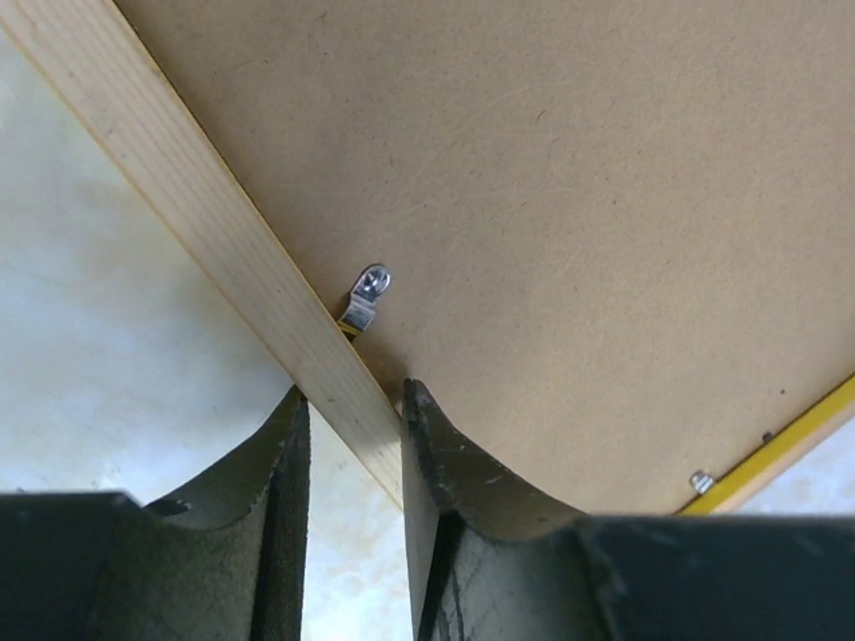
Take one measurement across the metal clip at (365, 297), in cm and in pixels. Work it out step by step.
Physical span ≈ 2.0 cm
Opposite edges: (346, 335), (382, 265)
Span in the image = √((382 - 346)² + (335 - 265)²) = 79 px
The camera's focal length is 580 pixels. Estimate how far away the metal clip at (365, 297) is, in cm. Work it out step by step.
Depth = focal length · physical span / span in the image = 580 · 2.0 / 79 = 14.7 cm
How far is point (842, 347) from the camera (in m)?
0.22
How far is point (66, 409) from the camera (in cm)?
12.8
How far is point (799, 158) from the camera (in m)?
0.18
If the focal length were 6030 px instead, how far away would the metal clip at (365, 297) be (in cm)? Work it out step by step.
Depth = focal length · physical span / span in the image = 6030 · 2.0 / 79 = 152.7 cm
